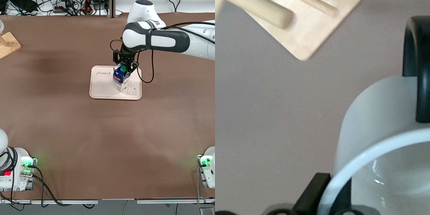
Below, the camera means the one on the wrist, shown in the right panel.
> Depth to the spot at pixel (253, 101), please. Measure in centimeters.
Estimated at 53.7 centimeters.
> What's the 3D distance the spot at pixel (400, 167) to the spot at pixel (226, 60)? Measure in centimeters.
Looks like 39.2 centimeters.
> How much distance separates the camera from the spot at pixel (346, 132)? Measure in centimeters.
That's 16.0 centimeters.
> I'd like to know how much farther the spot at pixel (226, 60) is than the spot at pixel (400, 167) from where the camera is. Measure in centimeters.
31.9 centimeters.
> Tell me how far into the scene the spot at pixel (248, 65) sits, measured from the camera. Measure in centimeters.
About 52.0 centimeters.
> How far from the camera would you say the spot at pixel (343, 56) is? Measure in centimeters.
Roughly 48.7 centimeters from the viewpoint.
